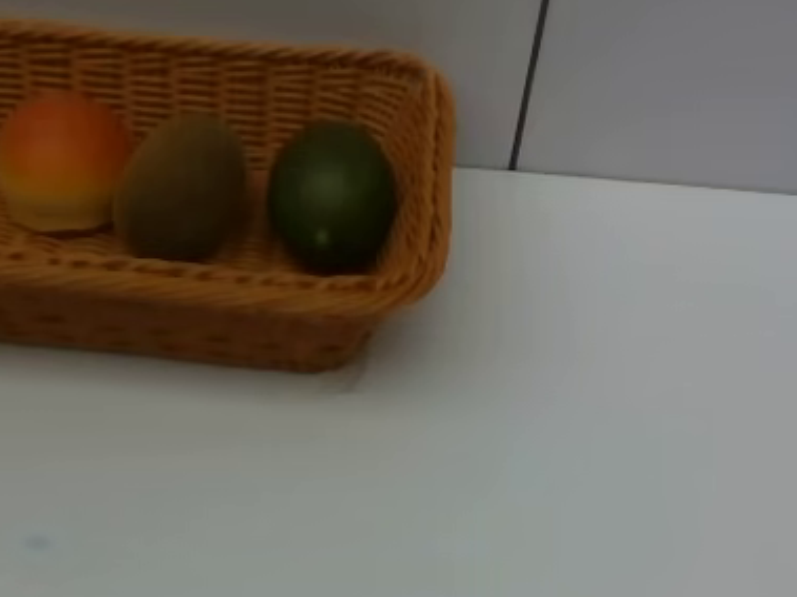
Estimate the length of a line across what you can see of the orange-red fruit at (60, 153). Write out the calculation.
True size ≈ 6.6 cm
Edge pixels: (37, 230), (79, 96)
Size in pixels = √((79 − 37)² + (230 − 96)²) = 140 px
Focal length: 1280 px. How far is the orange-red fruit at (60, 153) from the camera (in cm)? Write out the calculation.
Depth = focal length × true size / size in pixels = 1280 × 6.6 / 140 = 60.3 cm
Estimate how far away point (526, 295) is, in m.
0.62
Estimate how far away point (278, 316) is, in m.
0.52
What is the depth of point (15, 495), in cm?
52.0
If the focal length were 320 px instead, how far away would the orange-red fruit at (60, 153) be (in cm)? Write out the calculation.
Depth = focal length × true size / size in pixels = 320 × 6.6 / 140 = 15.1 cm
